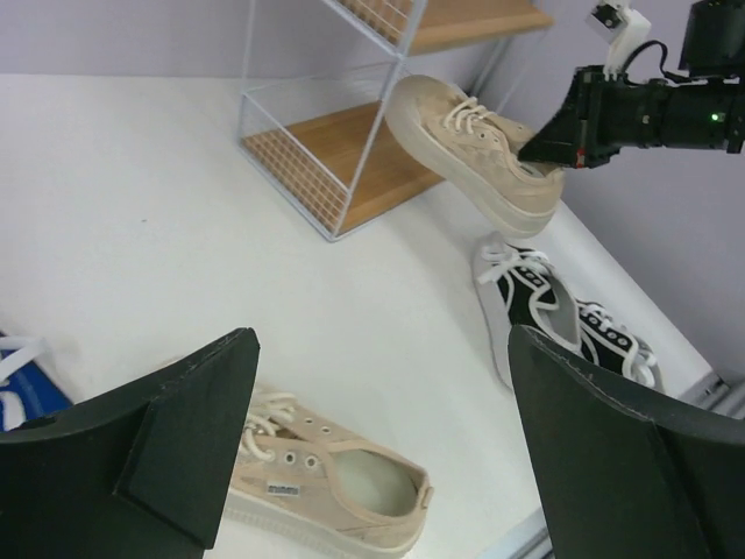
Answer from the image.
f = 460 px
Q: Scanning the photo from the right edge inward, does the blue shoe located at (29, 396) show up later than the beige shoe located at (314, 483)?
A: Yes.
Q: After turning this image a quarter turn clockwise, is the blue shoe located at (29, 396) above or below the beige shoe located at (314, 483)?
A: Above.
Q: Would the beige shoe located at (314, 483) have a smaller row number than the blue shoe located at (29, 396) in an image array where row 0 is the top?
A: No.
